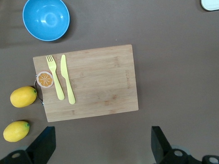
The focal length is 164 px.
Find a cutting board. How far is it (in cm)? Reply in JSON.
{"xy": [100, 84], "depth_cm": 56.0}
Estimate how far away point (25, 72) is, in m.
0.553
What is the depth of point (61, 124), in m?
0.596
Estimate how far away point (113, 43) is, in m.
0.547
